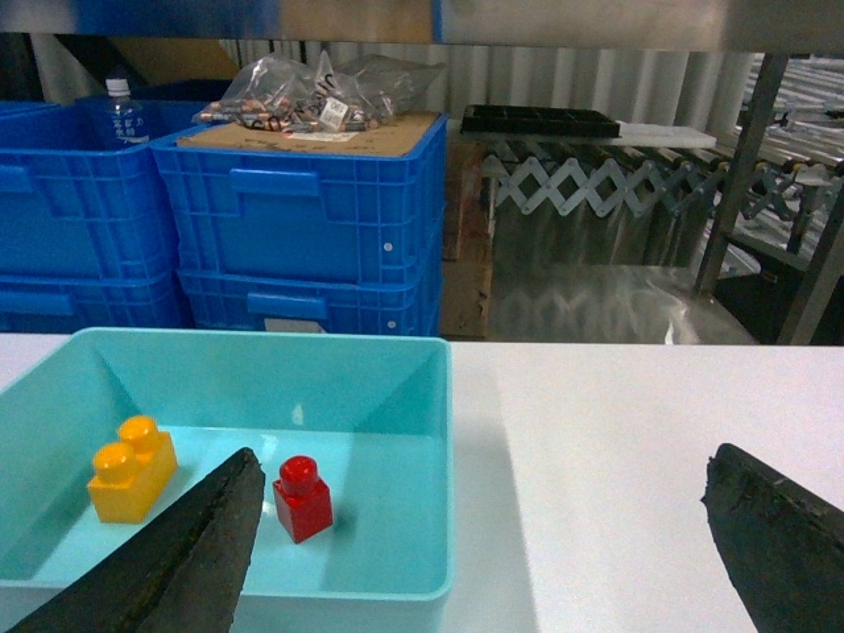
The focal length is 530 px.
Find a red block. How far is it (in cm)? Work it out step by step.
Location: (301, 499)
Opposite edges: (277, 509), (326, 485)
Size in pixels = sqrt((326 - 277)^2 + (509 - 485)^2) = 55 px
Physical size ≈ 3.9 cm
Depth = focal length * physical size / size in pixels = 530 * 3.9 / 55 = 37.6 cm
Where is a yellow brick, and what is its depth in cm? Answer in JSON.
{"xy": [133, 467], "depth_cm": 38.0}
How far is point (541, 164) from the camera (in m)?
1.503
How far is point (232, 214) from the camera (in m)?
0.642
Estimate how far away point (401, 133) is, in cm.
78.0
